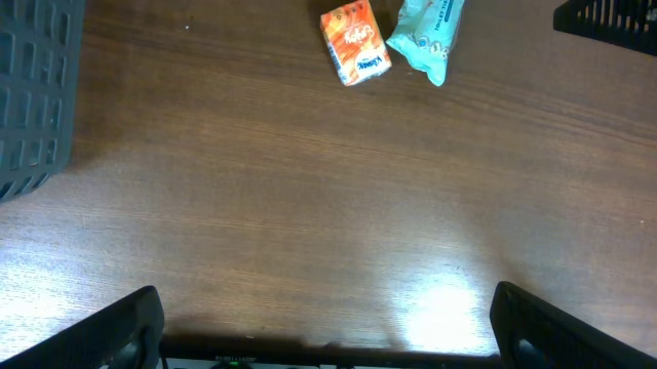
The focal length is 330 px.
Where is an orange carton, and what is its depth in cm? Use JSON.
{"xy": [350, 29], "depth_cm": 34.0}
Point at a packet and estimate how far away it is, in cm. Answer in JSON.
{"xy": [423, 39], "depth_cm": 33.6}
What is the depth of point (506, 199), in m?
0.424
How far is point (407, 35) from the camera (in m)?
0.338
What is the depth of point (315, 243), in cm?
39.3
